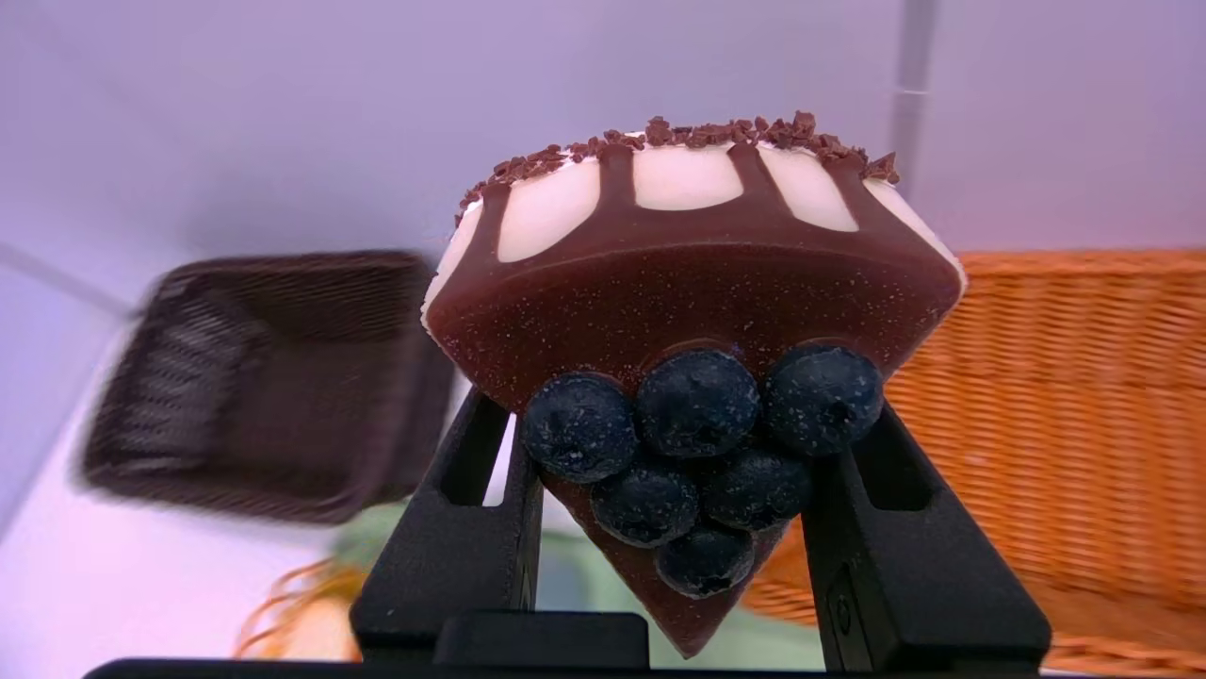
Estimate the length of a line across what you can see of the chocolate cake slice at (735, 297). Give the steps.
Real span: about 7.6 cm
Edge pixels: (535, 459), (894, 169)
Span in pixels = sqrt((894 - 535)^2 + (459 - 169)^2) = 461 px
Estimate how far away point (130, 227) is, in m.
0.507
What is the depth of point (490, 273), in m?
0.086
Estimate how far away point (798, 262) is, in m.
0.079
